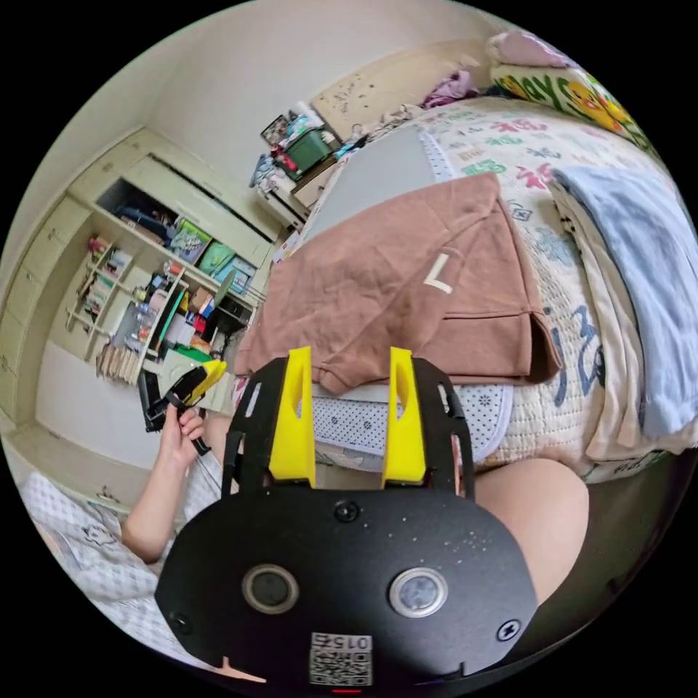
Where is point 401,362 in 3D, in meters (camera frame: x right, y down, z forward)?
(0.026, 0.004, 0.102)

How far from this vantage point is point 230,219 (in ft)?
5.984

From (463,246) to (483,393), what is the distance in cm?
19.7

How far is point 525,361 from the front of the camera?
0.145 metres

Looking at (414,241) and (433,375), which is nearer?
(433,375)

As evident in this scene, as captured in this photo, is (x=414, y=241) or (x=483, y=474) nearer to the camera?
(x=483, y=474)

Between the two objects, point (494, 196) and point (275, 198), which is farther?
point (275, 198)

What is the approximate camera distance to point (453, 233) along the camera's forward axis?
237mm

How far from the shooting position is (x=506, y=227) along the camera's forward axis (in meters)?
0.208

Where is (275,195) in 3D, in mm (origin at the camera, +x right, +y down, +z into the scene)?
(-723, -1544, 1559)

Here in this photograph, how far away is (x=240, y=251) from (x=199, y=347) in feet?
3.808

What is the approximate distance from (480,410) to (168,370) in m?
2.153

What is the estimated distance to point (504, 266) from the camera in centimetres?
19.8

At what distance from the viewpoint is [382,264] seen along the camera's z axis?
27.5cm

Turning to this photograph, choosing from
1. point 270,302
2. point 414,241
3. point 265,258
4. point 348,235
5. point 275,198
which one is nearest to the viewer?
point 414,241

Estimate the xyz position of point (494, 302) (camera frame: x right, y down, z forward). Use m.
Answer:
(0.160, -0.057, 0.189)

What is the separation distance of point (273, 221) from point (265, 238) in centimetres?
25.4

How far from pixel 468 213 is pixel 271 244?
2656 mm

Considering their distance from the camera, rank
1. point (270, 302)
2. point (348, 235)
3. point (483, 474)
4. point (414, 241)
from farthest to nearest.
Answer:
point (270, 302), point (348, 235), point (414, 241), point (483, 474)

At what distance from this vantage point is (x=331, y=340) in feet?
0.981

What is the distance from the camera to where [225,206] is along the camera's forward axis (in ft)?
5.764

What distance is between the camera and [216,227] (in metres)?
1.708

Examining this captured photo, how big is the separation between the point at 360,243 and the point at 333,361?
212mm
